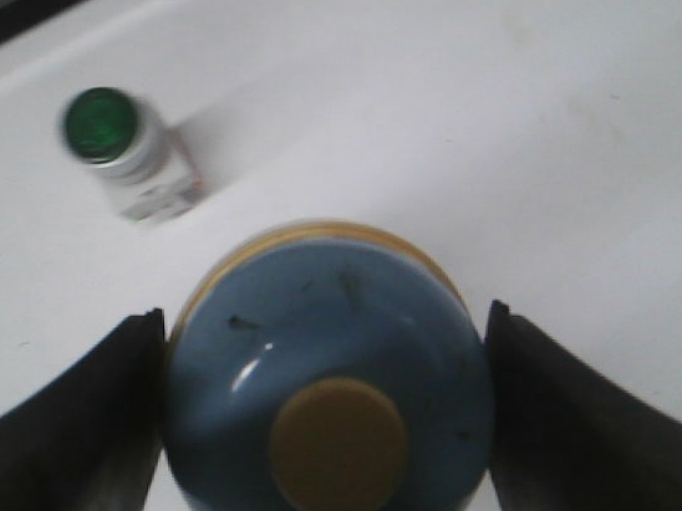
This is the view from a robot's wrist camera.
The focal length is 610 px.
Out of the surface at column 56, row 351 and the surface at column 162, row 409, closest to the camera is the surface at column 162, row 409.
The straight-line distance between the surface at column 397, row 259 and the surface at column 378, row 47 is 205 mm.
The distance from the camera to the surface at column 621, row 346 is 265 mm.
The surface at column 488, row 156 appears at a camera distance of 276 mm.
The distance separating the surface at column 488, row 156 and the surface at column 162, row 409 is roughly 212 mm.
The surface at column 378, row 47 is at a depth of 282 mm.
